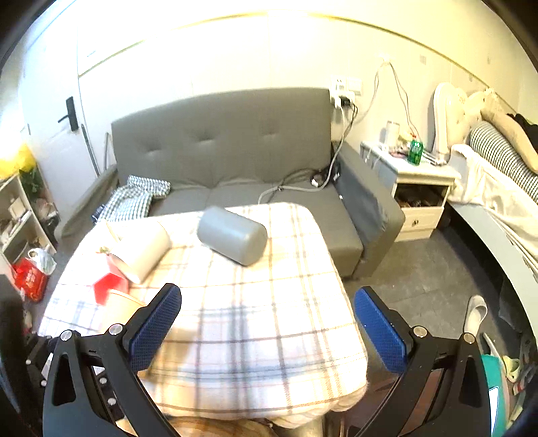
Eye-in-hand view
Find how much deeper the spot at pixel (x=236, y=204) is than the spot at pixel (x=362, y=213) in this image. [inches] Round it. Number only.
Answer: 7
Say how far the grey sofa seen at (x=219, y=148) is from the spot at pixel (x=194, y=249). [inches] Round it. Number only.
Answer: 26
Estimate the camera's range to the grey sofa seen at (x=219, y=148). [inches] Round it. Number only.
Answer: 35
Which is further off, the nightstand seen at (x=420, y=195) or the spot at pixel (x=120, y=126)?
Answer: nightstand seen at (x=420, y=195)
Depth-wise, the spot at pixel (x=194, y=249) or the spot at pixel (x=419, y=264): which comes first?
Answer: spot at pixel (x=194, y=249)
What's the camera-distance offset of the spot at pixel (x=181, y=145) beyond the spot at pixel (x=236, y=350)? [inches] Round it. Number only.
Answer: 26
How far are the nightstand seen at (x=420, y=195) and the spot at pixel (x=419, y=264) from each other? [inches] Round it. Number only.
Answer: 18
